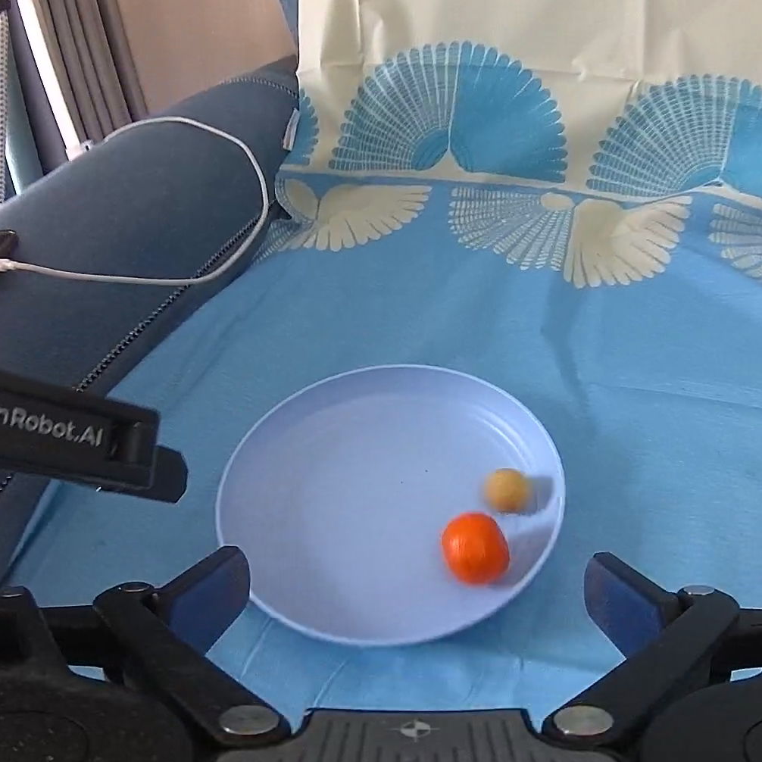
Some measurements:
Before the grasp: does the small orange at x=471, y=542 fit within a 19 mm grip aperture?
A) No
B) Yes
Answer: A
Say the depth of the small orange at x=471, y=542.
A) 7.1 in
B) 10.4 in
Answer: B
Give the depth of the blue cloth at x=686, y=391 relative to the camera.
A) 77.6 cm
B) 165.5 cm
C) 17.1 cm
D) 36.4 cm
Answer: D
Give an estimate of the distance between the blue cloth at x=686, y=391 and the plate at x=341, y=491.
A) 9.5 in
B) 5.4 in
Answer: A
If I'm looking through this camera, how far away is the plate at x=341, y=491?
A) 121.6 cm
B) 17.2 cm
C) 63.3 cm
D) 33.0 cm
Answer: D
